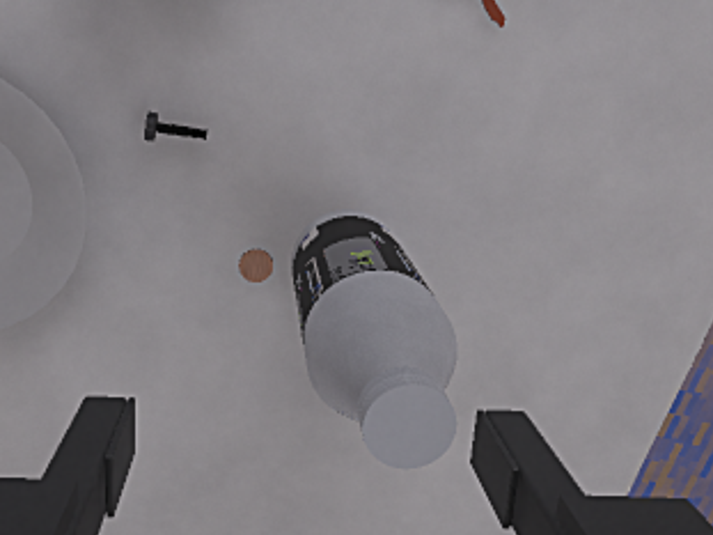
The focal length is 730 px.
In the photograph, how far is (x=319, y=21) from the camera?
1.176 feet

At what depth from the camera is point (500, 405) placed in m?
0.438

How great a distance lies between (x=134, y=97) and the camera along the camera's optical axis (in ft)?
1.170

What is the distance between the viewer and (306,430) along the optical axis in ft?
1.402

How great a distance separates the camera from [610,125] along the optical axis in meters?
0.395

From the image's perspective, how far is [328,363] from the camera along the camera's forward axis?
0.871 ft

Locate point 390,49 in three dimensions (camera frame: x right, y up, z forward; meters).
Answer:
(0.016, 0.109, 0.367)

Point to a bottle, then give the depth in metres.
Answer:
[374,338], 0.256 metres

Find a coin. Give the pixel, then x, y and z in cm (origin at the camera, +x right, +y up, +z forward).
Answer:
(255,265), at (-5.6, 0.1, 39.0)

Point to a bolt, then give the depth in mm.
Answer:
(168,129), 355 mm

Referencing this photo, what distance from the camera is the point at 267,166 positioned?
37.7 cm

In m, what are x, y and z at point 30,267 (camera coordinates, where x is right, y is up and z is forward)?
(-0.171, 0.000, 0.365)

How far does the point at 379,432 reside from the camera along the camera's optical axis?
0.232 m
